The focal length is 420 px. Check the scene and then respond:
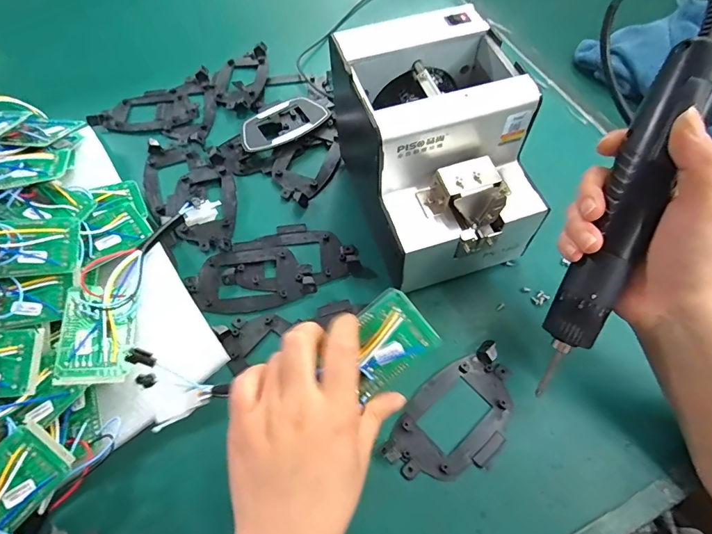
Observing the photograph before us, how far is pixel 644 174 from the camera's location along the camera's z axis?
244mm

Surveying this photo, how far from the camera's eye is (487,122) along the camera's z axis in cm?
30.4

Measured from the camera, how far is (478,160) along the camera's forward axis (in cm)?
31.9

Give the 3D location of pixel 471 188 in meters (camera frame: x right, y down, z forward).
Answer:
(0.086, -0.059, 0.309)

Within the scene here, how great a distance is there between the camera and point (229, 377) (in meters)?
0.35

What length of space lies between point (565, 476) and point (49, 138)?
553 mm

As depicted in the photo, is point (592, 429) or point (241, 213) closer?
point (592, 429)

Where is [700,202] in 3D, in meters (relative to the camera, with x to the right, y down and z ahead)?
(0.192, -0.036, 0.227)

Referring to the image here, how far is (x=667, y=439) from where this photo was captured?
313 millimetres

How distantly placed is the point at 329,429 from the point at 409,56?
0.29 m

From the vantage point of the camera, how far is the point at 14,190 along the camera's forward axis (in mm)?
363

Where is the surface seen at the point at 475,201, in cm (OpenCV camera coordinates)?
(9.1, -4.9, 31.2)

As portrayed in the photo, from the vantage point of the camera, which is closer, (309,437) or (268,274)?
(309,437)

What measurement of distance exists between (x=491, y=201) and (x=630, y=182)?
0.09 meters

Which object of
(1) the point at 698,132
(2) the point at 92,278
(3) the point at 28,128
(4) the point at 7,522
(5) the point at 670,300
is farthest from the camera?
(3) the point at 28,128

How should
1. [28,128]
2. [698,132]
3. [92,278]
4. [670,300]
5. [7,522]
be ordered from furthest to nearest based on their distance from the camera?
[28,128], [92,278], [7,522], [670,300], [698,132]

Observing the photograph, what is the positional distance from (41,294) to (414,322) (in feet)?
0.99

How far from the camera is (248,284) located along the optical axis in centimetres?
39.1

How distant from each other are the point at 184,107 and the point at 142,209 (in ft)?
0.53

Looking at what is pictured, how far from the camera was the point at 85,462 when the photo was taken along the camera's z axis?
0.30 meters

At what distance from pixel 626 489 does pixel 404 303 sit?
216mm

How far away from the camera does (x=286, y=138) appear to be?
18.14 inches

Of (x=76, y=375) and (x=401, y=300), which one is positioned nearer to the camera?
(x=401, y=300)
